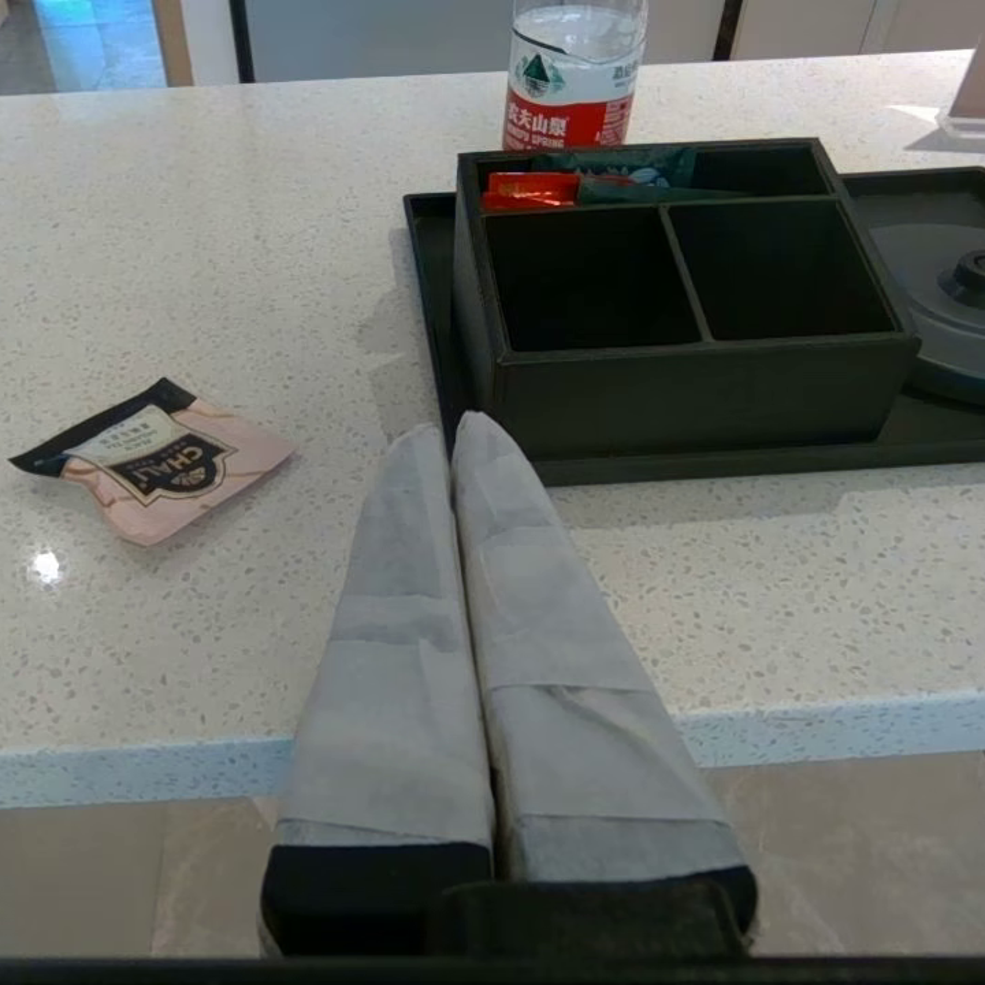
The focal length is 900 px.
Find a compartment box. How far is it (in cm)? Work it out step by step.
Pixel: (677, 326)
Edges: (680, 202), (691, 449)
Size in the image = √((691 − 680)² + (449 − 202)²) = 247 px
Physical size ≈ 10.8 cm
Depth = focal length × physical size / size in the image = 900 × 10.8 / 247 = 39.4 cm
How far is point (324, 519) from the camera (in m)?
0.368
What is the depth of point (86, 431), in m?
0.402
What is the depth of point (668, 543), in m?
0.354
